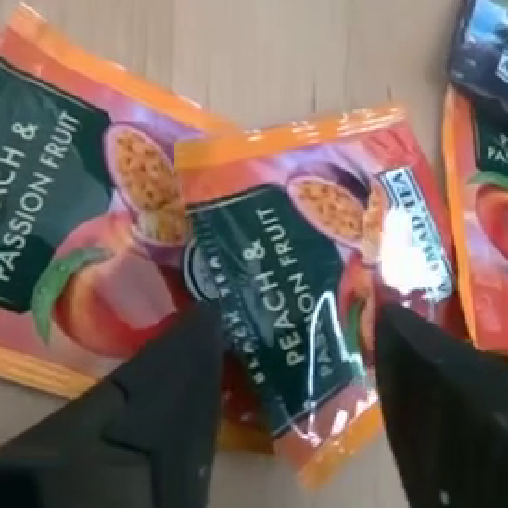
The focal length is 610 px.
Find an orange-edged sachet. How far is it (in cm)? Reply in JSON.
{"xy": [316, 210], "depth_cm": 12.4}
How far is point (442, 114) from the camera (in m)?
0.165
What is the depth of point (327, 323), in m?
0.115
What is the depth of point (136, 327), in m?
0.110
